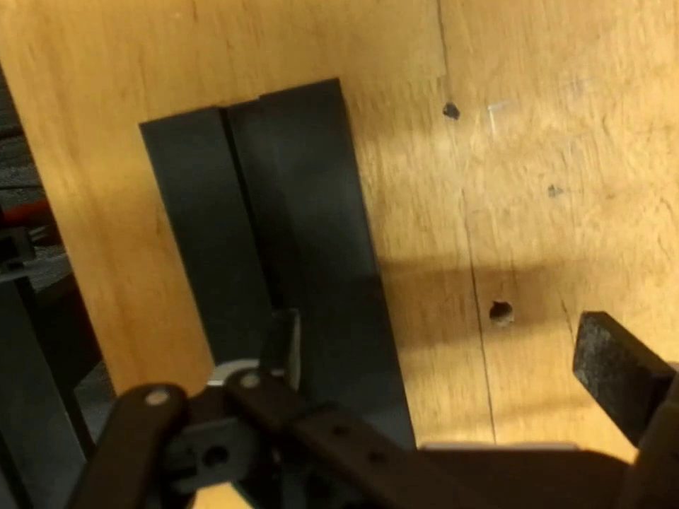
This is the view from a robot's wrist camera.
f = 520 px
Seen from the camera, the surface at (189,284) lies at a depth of 19.0 cm.
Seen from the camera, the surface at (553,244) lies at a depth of 19.0 cm.
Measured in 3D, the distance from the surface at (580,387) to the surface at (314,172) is 13.6 cm.
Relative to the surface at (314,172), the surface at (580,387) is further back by 3.9 cm.
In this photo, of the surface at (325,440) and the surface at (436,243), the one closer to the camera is the surface at (325,440).
